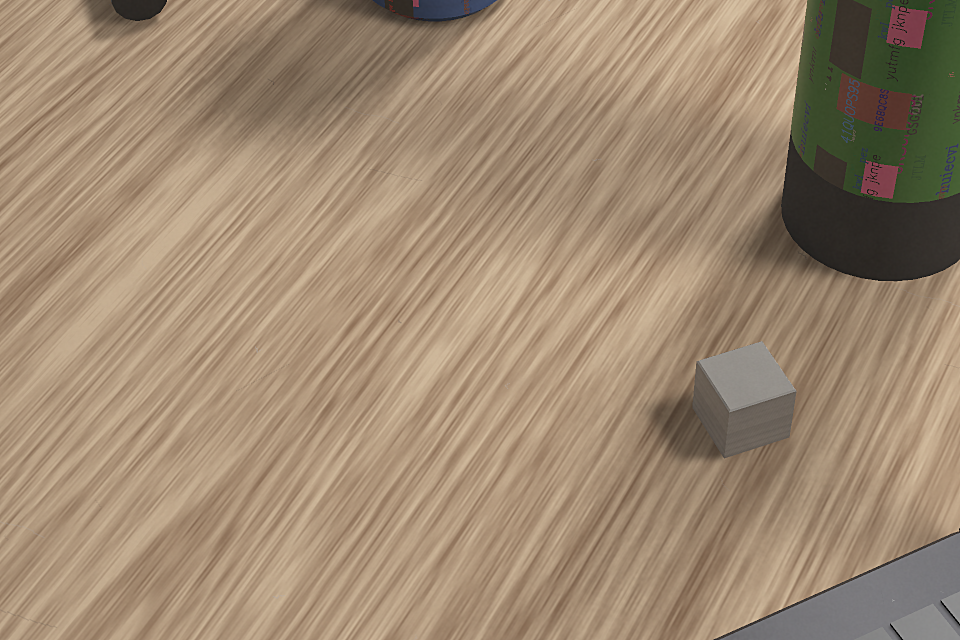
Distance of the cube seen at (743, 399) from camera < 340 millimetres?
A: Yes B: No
B
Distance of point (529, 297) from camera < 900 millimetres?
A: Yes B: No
A
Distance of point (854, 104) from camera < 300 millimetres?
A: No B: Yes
A
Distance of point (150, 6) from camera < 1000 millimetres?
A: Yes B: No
A
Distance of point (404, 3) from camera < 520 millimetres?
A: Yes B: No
B
